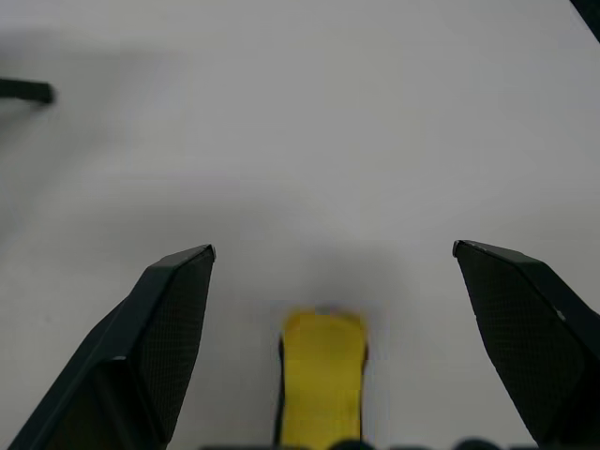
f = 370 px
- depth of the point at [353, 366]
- 5.7 inches
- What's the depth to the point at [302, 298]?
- 6.7 inches
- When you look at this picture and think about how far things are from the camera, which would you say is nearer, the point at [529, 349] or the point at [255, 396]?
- The point at [529, 349]
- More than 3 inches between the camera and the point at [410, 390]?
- Yes
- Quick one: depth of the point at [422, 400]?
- 5.8 inches
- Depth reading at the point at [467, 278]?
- 3.9 inches
